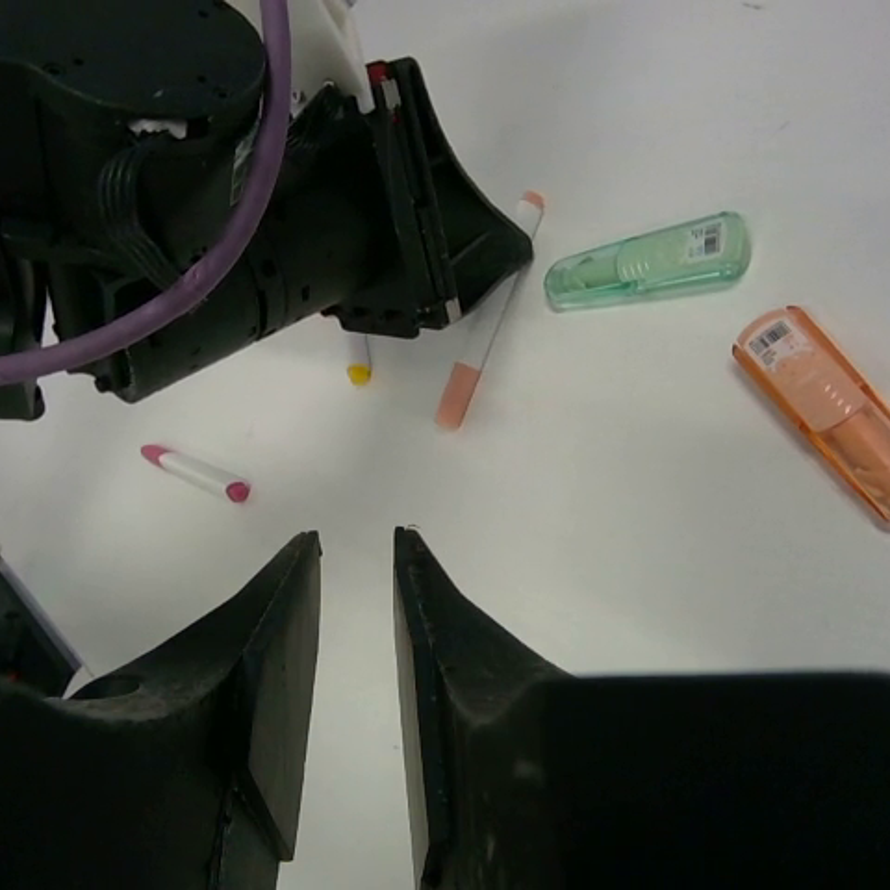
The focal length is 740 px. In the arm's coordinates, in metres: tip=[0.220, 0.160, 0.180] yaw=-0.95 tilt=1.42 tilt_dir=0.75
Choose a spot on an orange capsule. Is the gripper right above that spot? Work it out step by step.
Orange capsule: pixel (842, 412)
Where the gripper would land: (655, 669)
Gap right in the picture ≈ 0.080 m
Gap up in the picture ≈ 0.067 m
Picture right, in the arm's axes = (cos(yaw), sin(yaw)) = (cos(-0.95), sin(-0.95)) = (0.582, -0.813)
Picture up, in the arm's axes = (-sin(yaw), cos(yaw)) = (0.813, 0.582)
Move = gap right · picture right + gap up · picture up = 0.080 · (0.582, -0.813) + 0.067 · (0.813, 0.582) = (0.101, -0.026) m
Target = tip + move = (0.220, 0.160) + (0.101, -0.026) = (0.321, 0.134) m
Distance to move = √(0.101² + (-0.026)²) = 0.104 m
Lined up (within 0.02 m)? 0.104 ≥ 0.02, so no
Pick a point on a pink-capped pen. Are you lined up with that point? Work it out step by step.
Pink-capped pen: pixel (195, 473)
Where the gripper would land: (655, 669)
Gap right in the picture ≈ -0.264 m
Gap up in the picture ≈ 0.157 m
Picture right, in the arm's axes = (cos(yaw), sin(yaw)) = (cos(-0.95), sin(-0.95)) = (0.582, -0.813)
Picture up, in the arm's axes = (-sin(yaw), cos(yaw)) = (0.813, 0.582)
Move = gap right · picture right + gap up · picture up = -0.264 · (0.582, -0.813) + 0.157 · (0.813, 0.582) = (-0.026, 0.306) m
Target = tip + move = (0.220, 0.160) + (-0.026, 0.306) = (0.194, 0.466) m
Distance to move = √((-0.026)² + 0.306²) = 0.307 m
Lined up (within 0.02 m)? 0.307 ≥ 0.02, so no
